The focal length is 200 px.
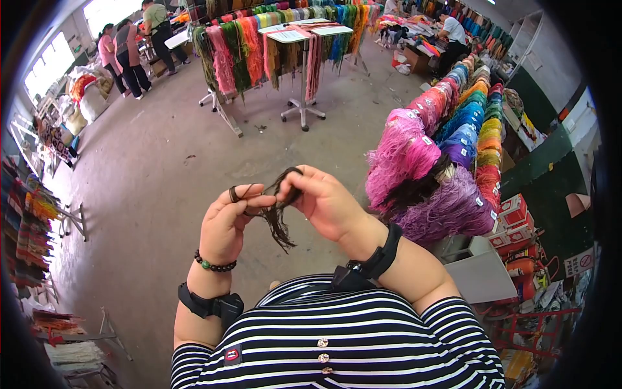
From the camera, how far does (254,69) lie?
1291 millimetres

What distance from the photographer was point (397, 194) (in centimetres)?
73.3

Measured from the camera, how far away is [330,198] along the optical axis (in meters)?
0.25

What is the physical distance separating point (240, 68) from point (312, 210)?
1412 millimetres

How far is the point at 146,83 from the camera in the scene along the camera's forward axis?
7.210 ft

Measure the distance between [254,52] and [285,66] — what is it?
421 mm

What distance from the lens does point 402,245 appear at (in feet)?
0.87

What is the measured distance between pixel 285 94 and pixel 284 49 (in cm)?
60.5

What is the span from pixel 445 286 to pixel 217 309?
380mm

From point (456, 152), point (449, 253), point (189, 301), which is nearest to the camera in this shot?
point (189, 301)

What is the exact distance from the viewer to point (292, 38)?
0.95 meters

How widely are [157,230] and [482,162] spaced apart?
2.32 metres

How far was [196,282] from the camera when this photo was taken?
9.83 inches

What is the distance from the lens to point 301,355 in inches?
6.93

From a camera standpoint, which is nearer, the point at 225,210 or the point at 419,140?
the point at 225,210

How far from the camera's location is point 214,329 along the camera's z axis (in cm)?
25.0

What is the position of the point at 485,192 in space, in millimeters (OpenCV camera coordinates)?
(646, -14, 488)

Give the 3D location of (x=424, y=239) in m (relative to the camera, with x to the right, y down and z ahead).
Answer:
(0.473, 0.168, 0.672)

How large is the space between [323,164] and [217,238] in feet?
4.88

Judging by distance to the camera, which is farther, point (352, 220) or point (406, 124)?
point (406, 124)

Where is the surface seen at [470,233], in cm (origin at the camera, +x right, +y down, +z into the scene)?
(50.3, 11.2, 44.0)

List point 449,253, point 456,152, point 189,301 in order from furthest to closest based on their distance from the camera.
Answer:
point 449,253 > point 456,152 > point 189,301
